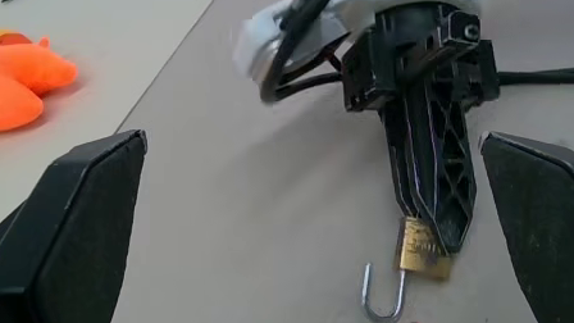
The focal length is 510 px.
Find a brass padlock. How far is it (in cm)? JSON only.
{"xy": [419, 256], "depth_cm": 21.9}
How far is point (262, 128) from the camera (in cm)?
32.2
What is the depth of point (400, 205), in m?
0.24
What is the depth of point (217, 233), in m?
0.27
